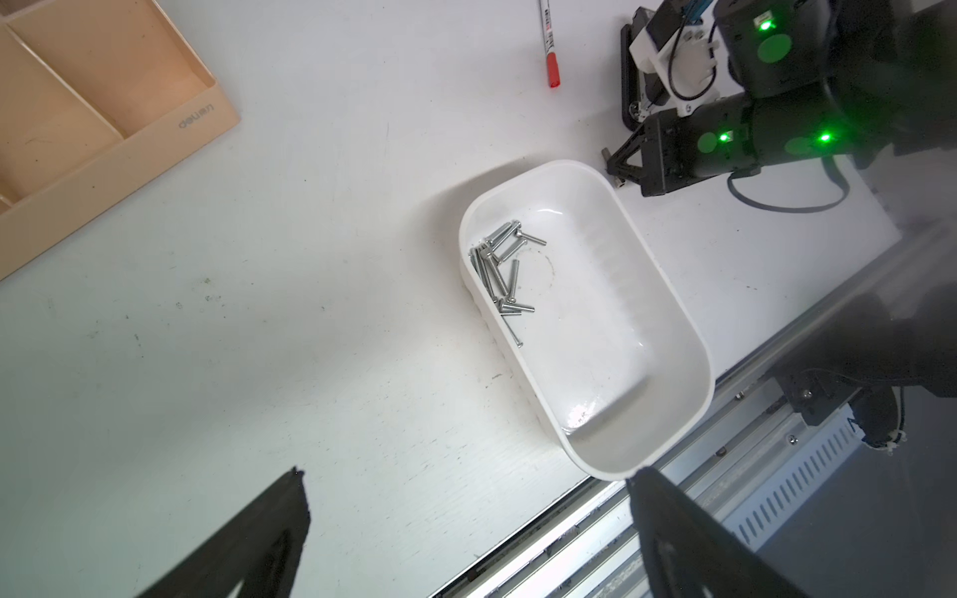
- Must the end effector translate rightward to align with the storage box at (609, 364)? Write 1 for yes and 0 for no.
- 1
- fingertips to the storage box at (609, 364), forward component along the approach axis only (mm)?
- Approx. 213 mm
